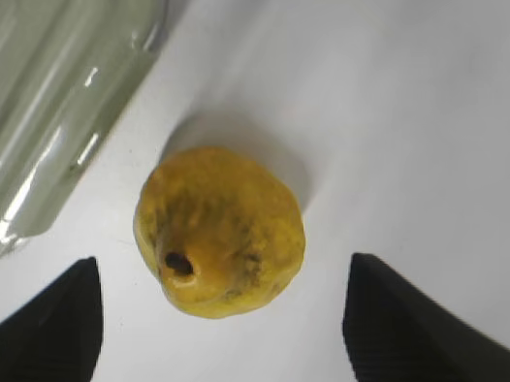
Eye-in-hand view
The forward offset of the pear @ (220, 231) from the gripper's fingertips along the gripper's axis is five centimetres.
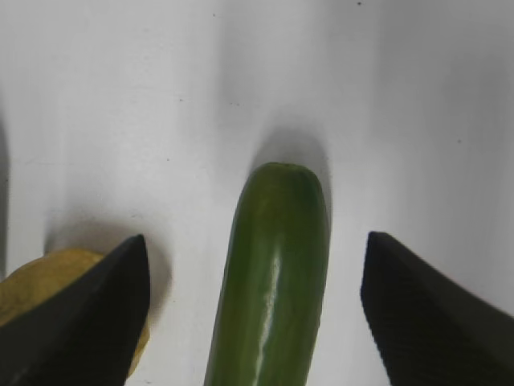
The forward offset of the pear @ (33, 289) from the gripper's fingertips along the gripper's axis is four centimetres.
